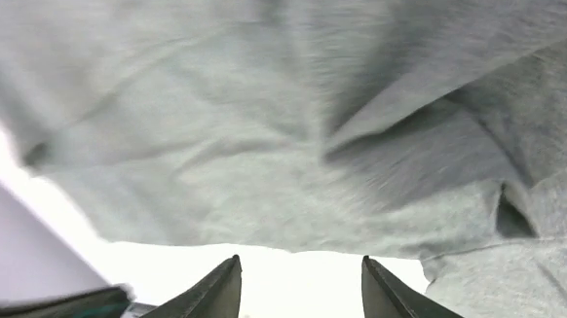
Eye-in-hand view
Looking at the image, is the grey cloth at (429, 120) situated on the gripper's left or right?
right

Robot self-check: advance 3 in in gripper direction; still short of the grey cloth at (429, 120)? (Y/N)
N

